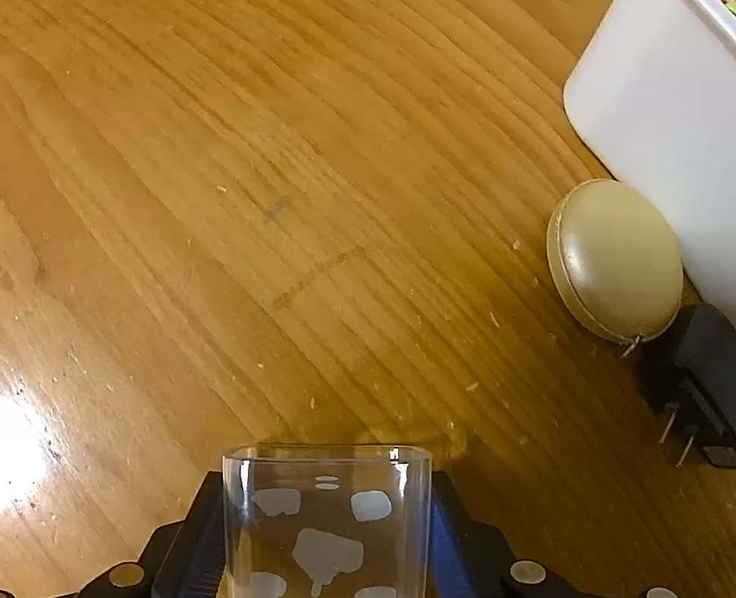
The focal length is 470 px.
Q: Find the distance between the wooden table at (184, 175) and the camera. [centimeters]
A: 13.2
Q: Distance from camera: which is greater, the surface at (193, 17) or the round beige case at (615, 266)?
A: surface at (193, 17)
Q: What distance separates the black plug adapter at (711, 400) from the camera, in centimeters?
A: 11.6
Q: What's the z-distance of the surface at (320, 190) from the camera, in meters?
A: 0.136
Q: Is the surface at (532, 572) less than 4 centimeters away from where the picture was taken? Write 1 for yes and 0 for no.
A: 0
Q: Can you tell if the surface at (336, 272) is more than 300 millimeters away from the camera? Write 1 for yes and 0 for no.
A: 0
